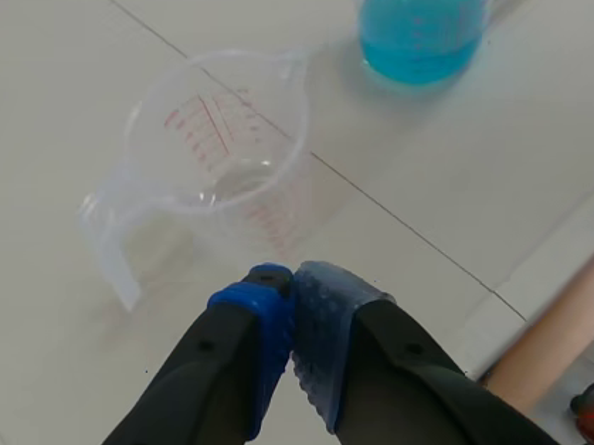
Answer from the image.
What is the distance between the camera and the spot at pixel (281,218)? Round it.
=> 32cm
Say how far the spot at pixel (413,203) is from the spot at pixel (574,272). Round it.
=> 9cm
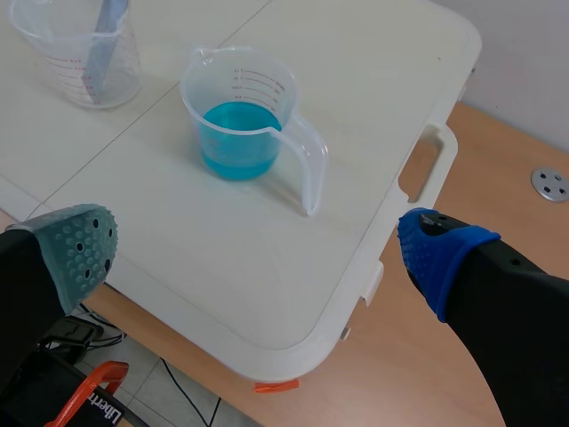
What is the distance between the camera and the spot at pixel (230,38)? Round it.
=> 42cm
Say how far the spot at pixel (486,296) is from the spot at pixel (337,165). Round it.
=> 29cm
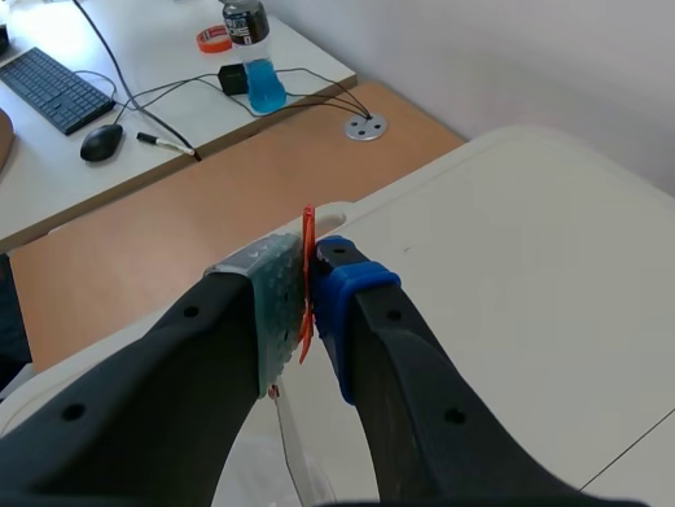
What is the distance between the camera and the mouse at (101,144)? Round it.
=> 91cm
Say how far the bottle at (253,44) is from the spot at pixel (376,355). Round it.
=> 87cm
